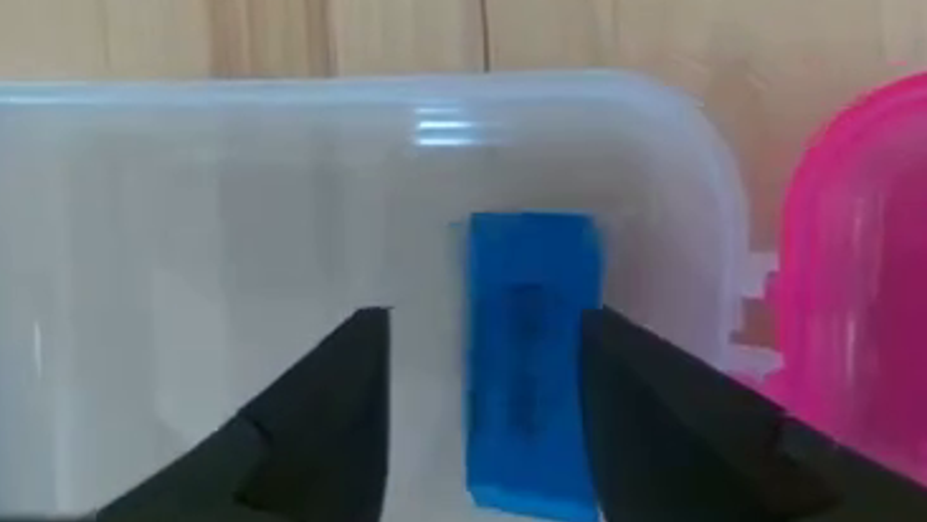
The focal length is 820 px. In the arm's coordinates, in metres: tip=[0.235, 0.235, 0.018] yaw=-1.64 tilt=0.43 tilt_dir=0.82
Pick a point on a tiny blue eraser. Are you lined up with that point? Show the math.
Tiny blue eraser: pixel (528, 363)
Spot straight below the gripper: (511, 315)
Error right in the image ≈ 0.003 m
Error up in the image ≈ -0.007 m
Image right, in the arm's axes = (cos(yaw), sin(yaw)) = (cos(-1.64), sin(-1.64)) = (-0.069, -0.998)
Image up, in the arm's axes = (-sin(yaw), cos(yaw)) = (0.998, -0.069)
Move = error right × image right + error up × image up = 0.003 × (-0.069, -0.998) + (-0.007) × (0.998, -0.069) = (-0.007, -0.003) m
New position = tip + move = (0.235, 0.235) + (-0.007, -0.003) = (0.228, 0.232) m
Length of the move = √((-0.007)² + (-0.003)²) = 0.008 m
Lined up (within 0.02 m)? 0.008 < 0.02, so yes
